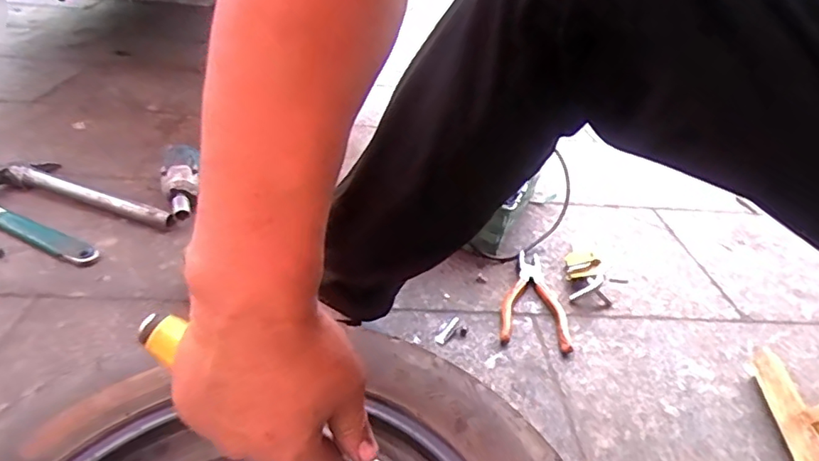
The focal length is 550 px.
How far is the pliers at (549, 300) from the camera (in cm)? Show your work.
Edges: (521, 251), (567, 354)
Real size across the view ~ 15.0 cm
Size in the image = sqrt((567 - 521)**2 + (354 - 251)**2) = 113 px
Distance = focal length * real size / size in the image = 550 * 15.0 / 113 = 73.0 cm
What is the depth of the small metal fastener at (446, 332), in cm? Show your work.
Edges: (458, 317), (437, 343)
Real size across the view ~ 4.1 cm
Size in the image = sqrt((458 - 437)**2 + (343 - 317)**2) = 33 px
Distance = focal length * real size / size in the image = 550 * 4.1 / 33 = 68.3 cm
